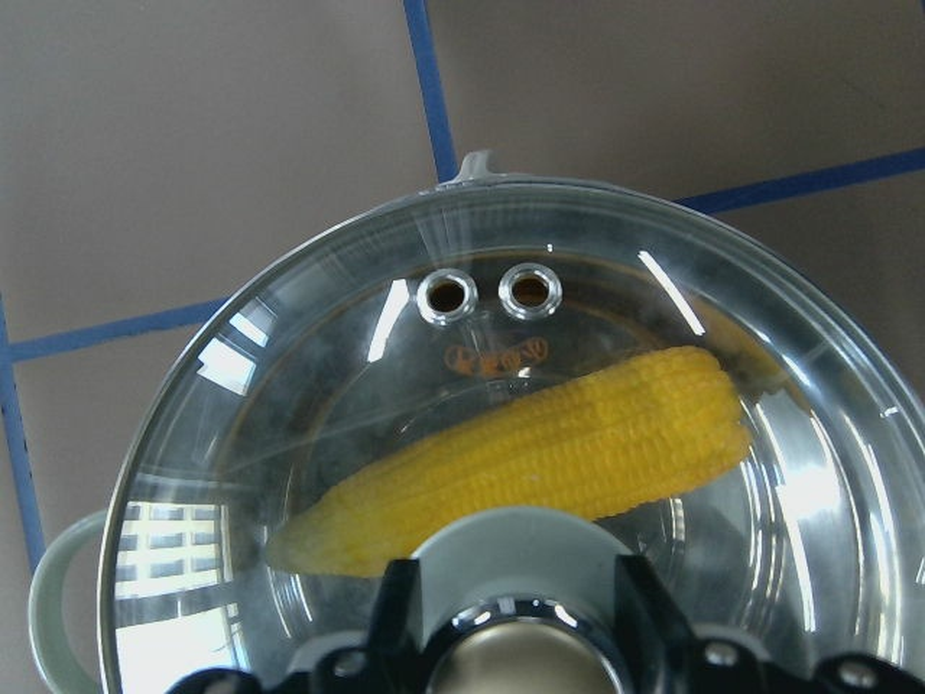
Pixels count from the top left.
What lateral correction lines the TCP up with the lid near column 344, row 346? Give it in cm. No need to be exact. left 5
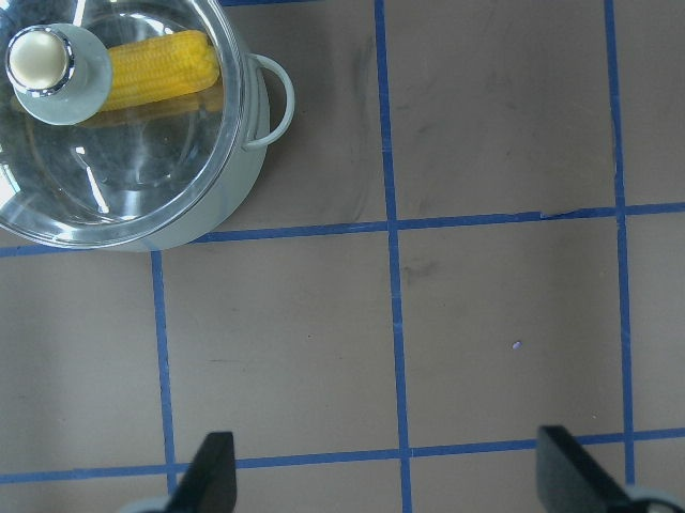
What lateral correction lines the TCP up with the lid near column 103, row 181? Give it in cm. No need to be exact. left 24
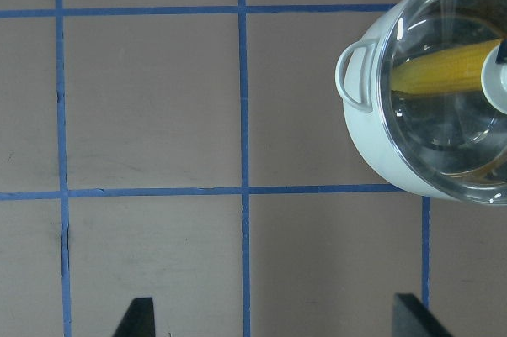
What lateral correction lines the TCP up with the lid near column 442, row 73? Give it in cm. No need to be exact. right 21
